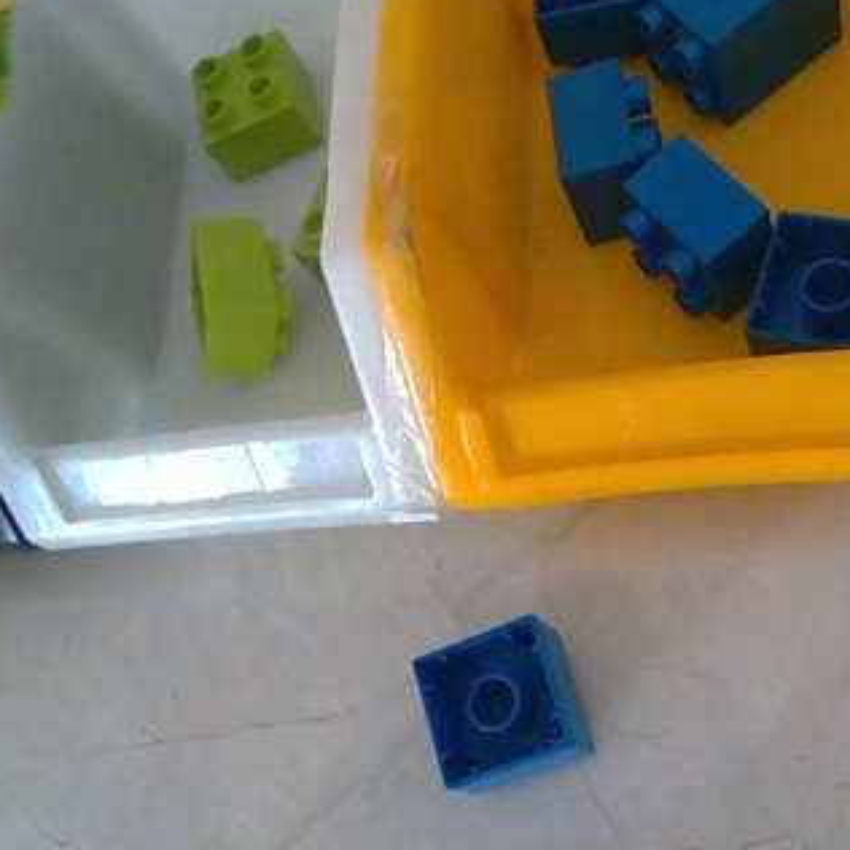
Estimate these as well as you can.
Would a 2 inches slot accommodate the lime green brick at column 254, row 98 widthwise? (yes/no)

Yes.

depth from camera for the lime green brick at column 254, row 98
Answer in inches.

Depth: 12.3 inches.

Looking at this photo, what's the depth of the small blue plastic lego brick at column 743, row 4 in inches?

Roughly 10.0 inches from the viewpoint.

